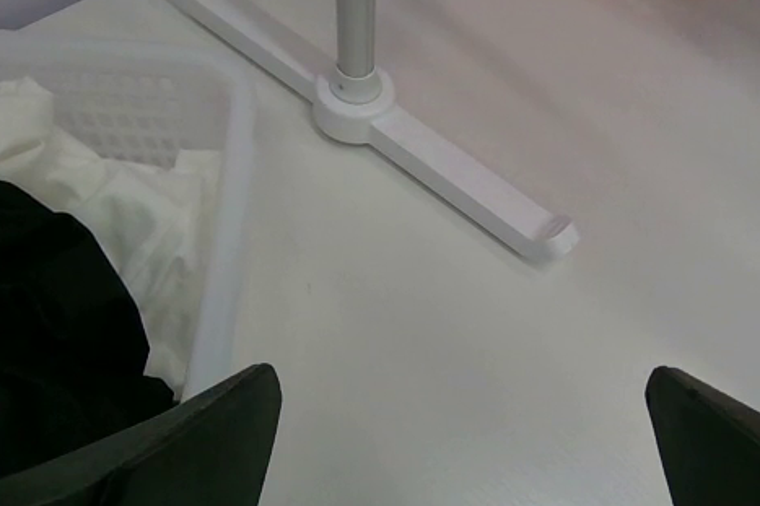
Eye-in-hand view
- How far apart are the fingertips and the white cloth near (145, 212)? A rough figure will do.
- 24 cm.
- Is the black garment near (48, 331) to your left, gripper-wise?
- Yes.
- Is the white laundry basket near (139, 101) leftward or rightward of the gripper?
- Left.
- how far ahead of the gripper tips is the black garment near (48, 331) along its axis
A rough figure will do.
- 8 cm.
